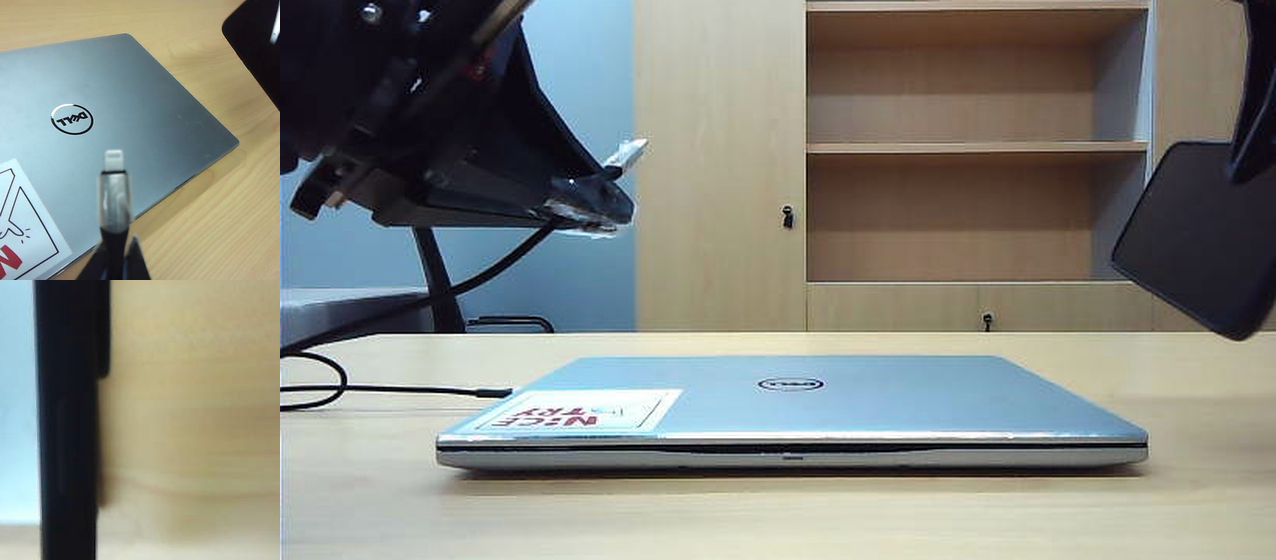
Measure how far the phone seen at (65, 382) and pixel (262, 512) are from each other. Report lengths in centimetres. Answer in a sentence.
distance from the phone seen at (65, 382) to pixel (262, 512) is roughly 16.8 cm
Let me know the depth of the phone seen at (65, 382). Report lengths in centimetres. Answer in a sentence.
Seen from the camera, the phone seen at (65, 382) lies at a depth of 7.8 cm.
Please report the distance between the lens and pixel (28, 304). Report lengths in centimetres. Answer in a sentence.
Measured from the camera, pixel (28, 304) is 23.5 cm away.
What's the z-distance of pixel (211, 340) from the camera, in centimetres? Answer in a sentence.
In camera coordinates, pixel (211, 340) has a depth of 22.8 cm.
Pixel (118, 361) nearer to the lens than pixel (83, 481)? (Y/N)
N
